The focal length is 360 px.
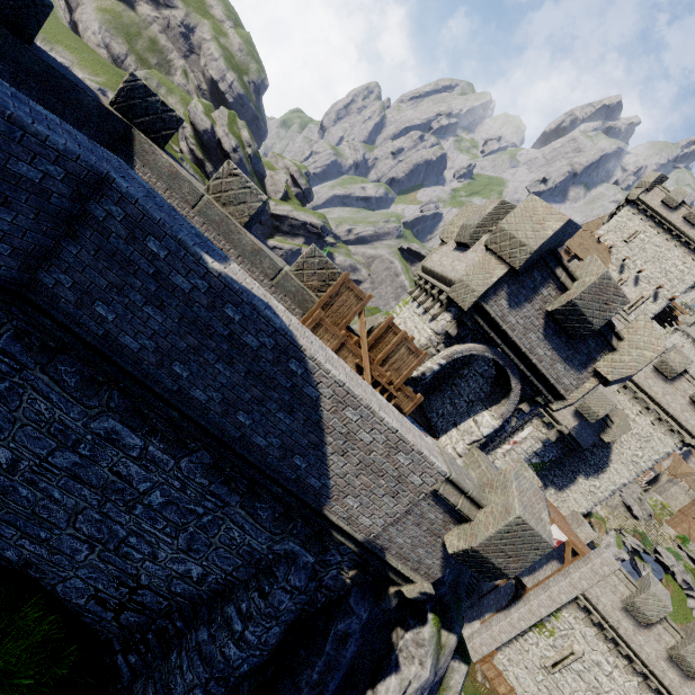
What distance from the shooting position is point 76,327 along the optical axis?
6.30 metres

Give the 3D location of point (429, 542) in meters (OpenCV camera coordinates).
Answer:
(1.91, 4.51, 8.36)

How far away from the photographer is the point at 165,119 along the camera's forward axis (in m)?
8.97

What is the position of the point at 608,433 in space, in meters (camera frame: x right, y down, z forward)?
(17.67, 5.77, 24.25)

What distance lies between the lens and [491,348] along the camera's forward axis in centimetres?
1153

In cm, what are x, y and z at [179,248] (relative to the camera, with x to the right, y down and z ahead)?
(-277, -164, 596)

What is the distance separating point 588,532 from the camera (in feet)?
80.4

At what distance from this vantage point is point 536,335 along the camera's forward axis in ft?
36.7

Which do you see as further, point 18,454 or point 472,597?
point 472,597

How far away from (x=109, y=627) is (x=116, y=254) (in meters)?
9.83

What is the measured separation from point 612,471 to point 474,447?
2101cm

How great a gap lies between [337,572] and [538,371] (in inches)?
333

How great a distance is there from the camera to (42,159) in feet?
16.5

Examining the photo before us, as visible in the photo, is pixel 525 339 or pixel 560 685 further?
pixel 560 685

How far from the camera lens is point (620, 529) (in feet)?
157

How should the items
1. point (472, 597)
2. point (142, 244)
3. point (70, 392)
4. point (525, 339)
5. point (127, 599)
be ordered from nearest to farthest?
point (142, 244) < point (70, 392) < point (127, 599) < point (525, 339) < point (472, 597)

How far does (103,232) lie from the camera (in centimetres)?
584

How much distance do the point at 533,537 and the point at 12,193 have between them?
10.9 m

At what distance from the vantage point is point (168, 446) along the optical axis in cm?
756

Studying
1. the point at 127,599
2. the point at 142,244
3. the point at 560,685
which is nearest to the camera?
the point at 142,244

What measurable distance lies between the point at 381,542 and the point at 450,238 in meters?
11.8

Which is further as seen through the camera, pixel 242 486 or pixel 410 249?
pixel 410 249

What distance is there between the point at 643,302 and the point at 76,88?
45664mm
